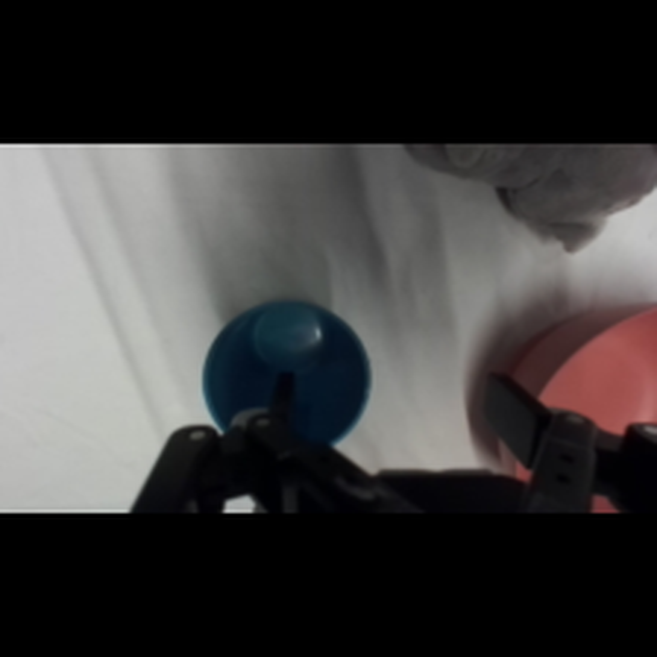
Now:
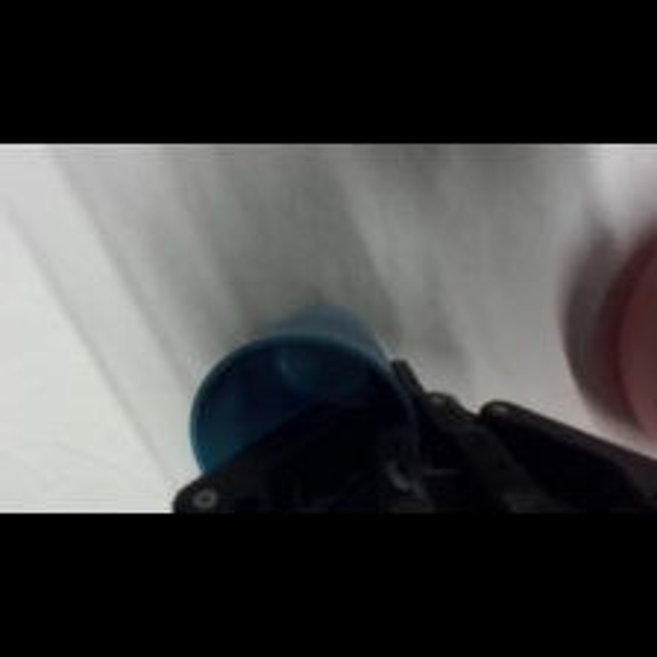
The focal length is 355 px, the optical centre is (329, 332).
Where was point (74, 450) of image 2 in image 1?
[65, 418]
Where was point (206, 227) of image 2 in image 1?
[203, 262]
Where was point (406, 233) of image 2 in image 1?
[360, 294]
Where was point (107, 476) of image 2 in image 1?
[89, 443]
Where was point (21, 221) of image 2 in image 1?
[49, 230]
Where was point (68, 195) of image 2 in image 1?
[92, 216]
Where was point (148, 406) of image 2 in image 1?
[132, 392]
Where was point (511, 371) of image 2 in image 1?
[423, 409]
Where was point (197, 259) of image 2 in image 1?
[192, 285]
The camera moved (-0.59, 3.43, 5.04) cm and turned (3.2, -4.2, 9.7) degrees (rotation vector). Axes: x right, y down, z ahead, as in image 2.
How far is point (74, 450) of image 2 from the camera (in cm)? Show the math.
Match in image 1: (65, 418)
Lens distortion: small
Without the rotation = (65, 418) rotated by (-3.2, 4.2, -9.7) degrees = (118, 475)
Parallax in x = 118 − 74 = 44 px
Pixels from centre = 118 − 329 = -211 px
Depth = (focal length × move right − pixels from centre × move ahead) / parallax = (355 × (-0.59) − (-211) × 5.04) / 44 = (-209.45 − (-1063.44)) / 44 = 853.99 / 44 = 19.4 cm
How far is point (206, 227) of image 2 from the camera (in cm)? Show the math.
Match in image 1: (203, 262)
Lens distortion: small
Without the rotation = (203, 262) rotated by (-3.2, 4.2, -9.7) degrees = (224, 303)
Parallax in y = 303 − 227 = 76 px
Pixels from centre = 303 − 332 = -29 px
Depth = (focal length × move down − pixels from centre × move ahead) / parallax = (355 × 3.43 − (-29) × 5.04) / 76 = (1217.65 − (-146.16)) / 76 = 1363.81 / 76 = 17.9 cm
